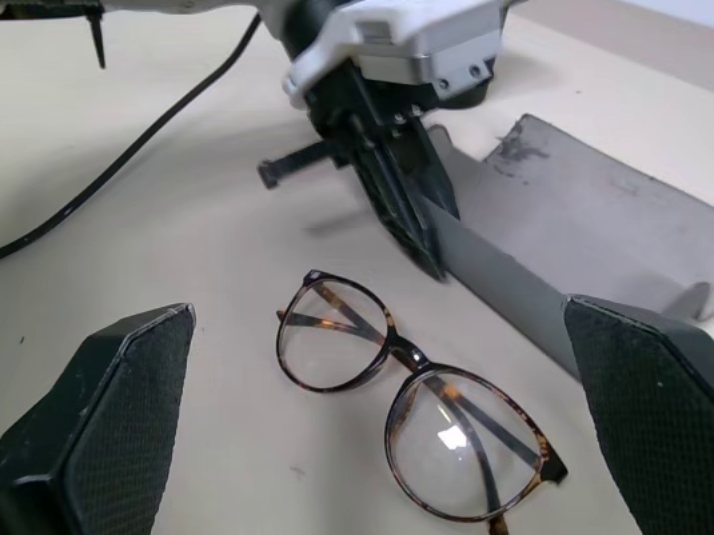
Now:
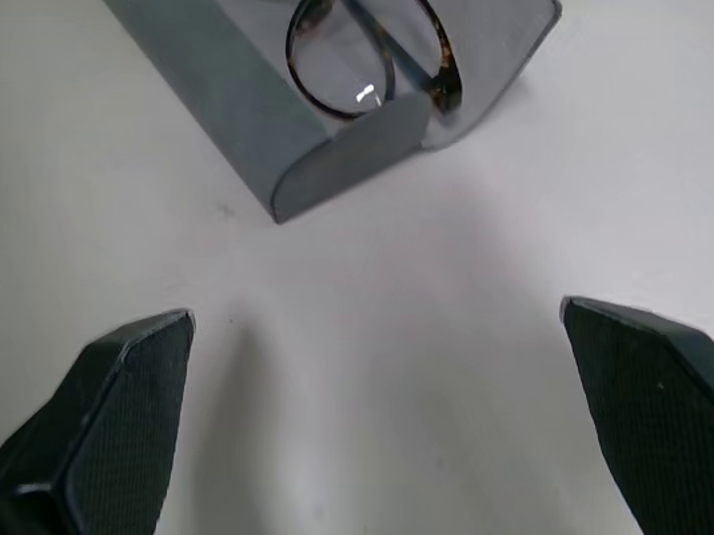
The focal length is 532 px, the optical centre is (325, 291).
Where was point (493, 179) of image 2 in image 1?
[533, 402]
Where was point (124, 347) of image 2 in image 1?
on the gripper
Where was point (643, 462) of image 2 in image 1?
on the gripper
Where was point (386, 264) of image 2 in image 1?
[453, 506]
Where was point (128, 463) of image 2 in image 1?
on the gripper
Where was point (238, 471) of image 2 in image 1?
out of view
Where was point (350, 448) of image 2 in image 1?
out of view
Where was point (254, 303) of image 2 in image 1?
out of view
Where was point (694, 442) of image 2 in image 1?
on the gripper
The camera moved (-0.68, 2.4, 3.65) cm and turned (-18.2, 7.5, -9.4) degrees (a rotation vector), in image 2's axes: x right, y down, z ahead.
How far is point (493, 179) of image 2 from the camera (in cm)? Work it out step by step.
Match in image 1: (533, 402)
Lens distortion: small
With the camera's turn undone = (533, 402) rotated by (18.2, -7.5, 9.4) degrees = (446, 256)
Parallax in y = 256 - 179 = 77 px
Pixels from centre = 256 - 291 = -35 px
Depth = (focal length * move down - pixels from centre * move ahead) / parallax = (532 * 2.4 - (-35) * 3.65) / 77 = (1276.8 - (-127.75)) / 77 = 1404.55 / 77 = 18.2 cm
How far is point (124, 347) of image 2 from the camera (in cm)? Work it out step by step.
Match in image 1: it moves with the camera, so can't triangulate
Depth ~ 7.3 cm
